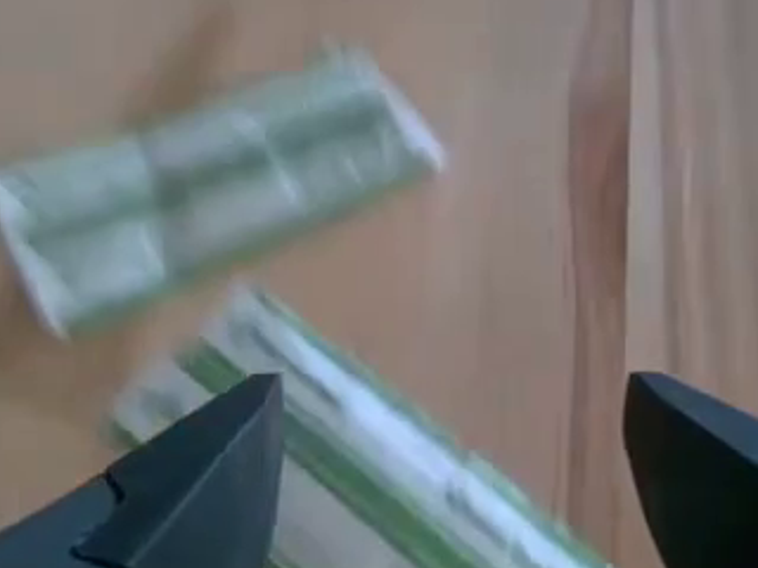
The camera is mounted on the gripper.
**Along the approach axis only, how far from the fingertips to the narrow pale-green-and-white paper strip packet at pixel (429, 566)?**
It's 0.9 cm.

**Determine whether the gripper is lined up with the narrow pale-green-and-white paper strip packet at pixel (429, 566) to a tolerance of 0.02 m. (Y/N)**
N

